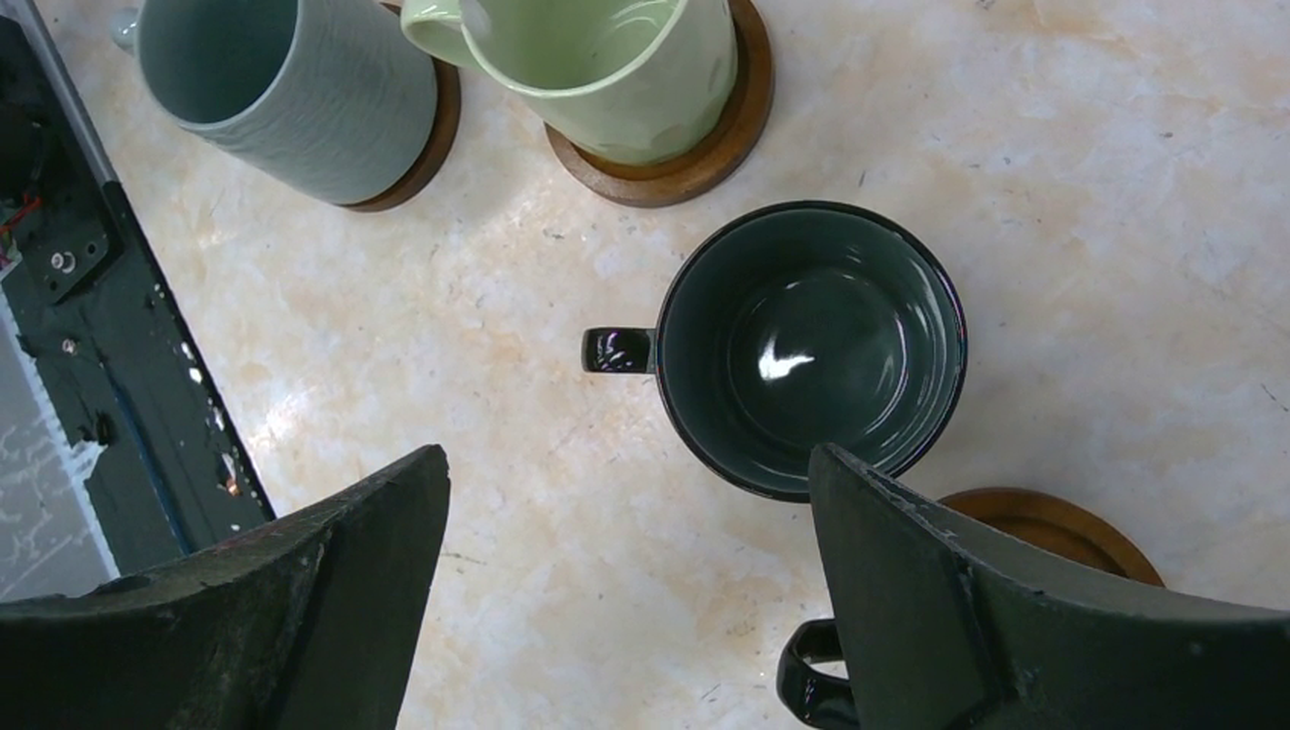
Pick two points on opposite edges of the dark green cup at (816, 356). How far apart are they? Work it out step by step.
Physical size ≈ 9.0 cm
Endpoints: (691, 256), (930, 447)
Apparent size = √((930 − 691)² + (447 − 256)²) = 306 px
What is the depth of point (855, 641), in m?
0.119
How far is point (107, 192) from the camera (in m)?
0.416
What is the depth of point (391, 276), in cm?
35.4
